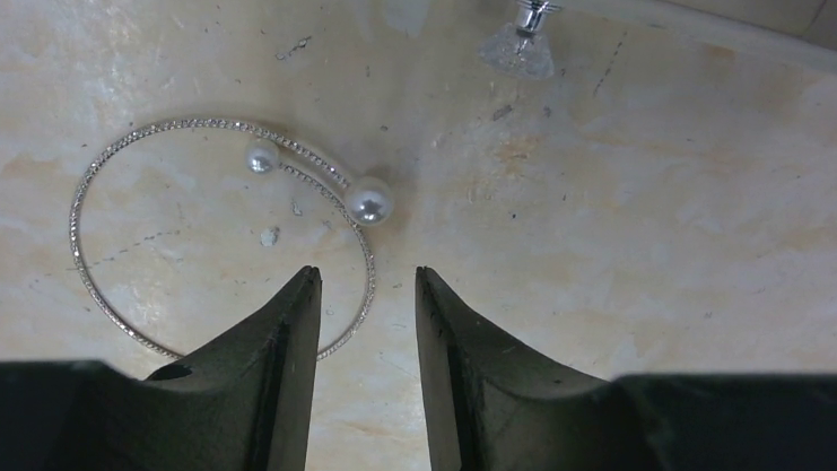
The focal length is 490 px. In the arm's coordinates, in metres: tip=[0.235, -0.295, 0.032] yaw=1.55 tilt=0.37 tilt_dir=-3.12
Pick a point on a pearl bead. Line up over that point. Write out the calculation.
Pearl bead: pixel (369, 199)
Where the gripper would land: (367, 242)
Gap right in the image ≈ 0.001 m
Gap up in the image ≈ 0.020 m
Image right, in the arm's axes = (cos(yaw), sin(yaw)) = (cos(1.55), sin(1.55)) = (0.021, 1.000)
Image up, in the arm's axes = (-sin(yaw), cos(yaw)) = (-1.000, 0.021)
Move = gap right × image right + gap up × image up = 0.001 × (0.021, 1.000) + 0.020 × (-1.000, 0.021) = (-0.020, 0.001) m
Target = tip + move = (0.235, -0.295) + (-0.020, 0.001) = (0.215, -0.294) m
Length of the move = √((-0.020)² + 0.001²) = 0.02002 m
Lined up before the move (within 0.02 m)? 0.02002 ≥ 0.02, so no
